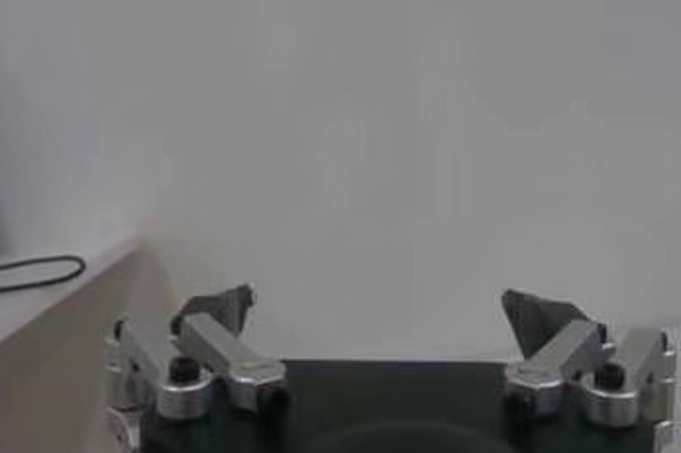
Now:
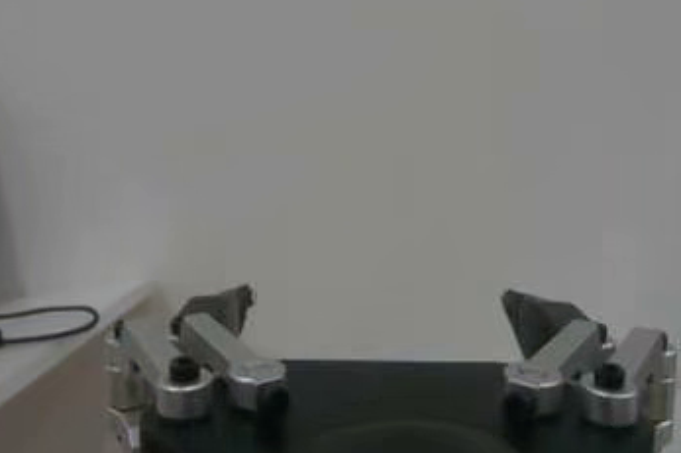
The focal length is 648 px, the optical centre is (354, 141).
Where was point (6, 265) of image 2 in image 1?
out of view
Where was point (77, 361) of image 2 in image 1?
[67, 307]
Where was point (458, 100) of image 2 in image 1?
[444, 45]
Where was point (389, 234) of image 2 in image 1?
[376, 181]
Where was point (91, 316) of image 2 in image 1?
[78, 265]
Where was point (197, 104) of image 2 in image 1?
[180, 54]
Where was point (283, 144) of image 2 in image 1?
[268, 92]
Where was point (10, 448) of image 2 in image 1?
[4, 402]
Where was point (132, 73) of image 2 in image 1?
[112, 23]
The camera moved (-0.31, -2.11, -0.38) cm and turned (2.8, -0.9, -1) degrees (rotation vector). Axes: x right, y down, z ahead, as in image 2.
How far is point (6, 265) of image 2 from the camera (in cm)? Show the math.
Same point in image 1: out of view, so can't triangulate
Estimated depth ~ 70.1 cm
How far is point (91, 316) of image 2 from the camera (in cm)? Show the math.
Same point in image 1: (78, 265)
Lens distortion: small
With the camera's turn undone = (78, 265) rotated by (-2.8, 0.9, 1) degrees = (85, 292)
Parallax in y = 292 - 316 = -24 px
Pixels from centre = 292 - 141 = 151 px
Depth = (focal length * move down - pixels from centre * move ahead) / parallax = (648 * (-2.11) - 151 * (-0.38)) / (-24) = (-1367.28 - (-57.38)) / (-24) = -1309.9 / (-24) = 54.6 cm
